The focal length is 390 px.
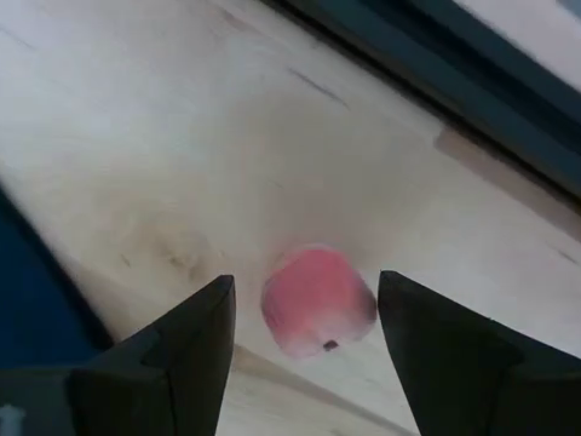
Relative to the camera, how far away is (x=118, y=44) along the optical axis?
112 mm

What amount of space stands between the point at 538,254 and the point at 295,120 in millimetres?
94

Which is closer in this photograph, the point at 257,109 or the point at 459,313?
the point at 459,313

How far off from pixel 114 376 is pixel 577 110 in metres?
0.13

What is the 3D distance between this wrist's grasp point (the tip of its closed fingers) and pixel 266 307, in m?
0.01

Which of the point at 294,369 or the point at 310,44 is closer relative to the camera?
the point at 310,44

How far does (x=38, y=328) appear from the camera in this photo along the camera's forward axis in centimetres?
12.3

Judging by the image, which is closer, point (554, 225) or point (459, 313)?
point (459, 313)

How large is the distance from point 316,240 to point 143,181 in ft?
0.19

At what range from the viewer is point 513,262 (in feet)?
0.45

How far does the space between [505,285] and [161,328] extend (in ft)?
0.39

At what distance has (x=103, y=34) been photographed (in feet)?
0.36

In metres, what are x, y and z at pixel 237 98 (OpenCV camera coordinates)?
(-0.016, -0.036, 0.118)

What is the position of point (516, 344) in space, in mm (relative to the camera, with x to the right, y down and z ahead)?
(37, 21, 66)

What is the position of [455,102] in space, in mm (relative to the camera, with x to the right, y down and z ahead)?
(44, -31, 106)

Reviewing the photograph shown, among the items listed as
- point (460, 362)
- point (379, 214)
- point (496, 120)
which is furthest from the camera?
point (379, 214)

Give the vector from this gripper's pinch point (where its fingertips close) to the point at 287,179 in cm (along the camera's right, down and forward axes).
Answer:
(-0.5, -3.2, 1.5)

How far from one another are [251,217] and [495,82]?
0.255 feet

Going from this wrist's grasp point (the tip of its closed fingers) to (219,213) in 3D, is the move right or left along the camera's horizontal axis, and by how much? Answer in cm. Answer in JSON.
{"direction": "left", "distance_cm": 2.7}

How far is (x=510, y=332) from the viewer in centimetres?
7.1

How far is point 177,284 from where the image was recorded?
0.419 feet

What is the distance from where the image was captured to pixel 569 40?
4.78 inches

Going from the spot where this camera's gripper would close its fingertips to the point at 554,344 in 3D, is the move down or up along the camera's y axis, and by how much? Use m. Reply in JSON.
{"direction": "down", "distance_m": 0.025}

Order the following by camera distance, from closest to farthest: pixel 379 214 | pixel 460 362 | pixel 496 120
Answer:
1. pixel 460 362
2. pixel 496 120
3. pixel 379 214

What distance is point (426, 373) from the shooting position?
81 millimetres

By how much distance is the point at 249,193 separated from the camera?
124mm
